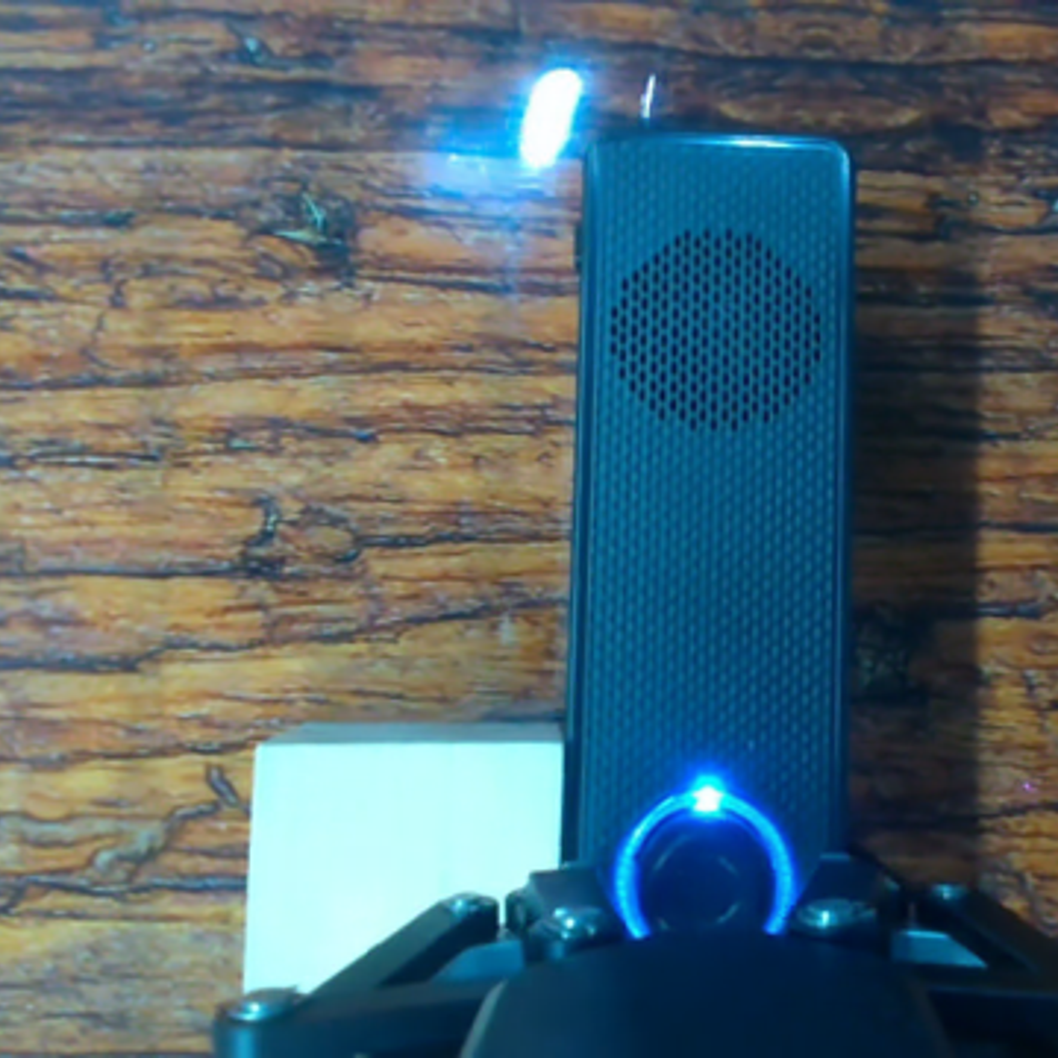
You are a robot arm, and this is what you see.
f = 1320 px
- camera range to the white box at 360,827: 10 in
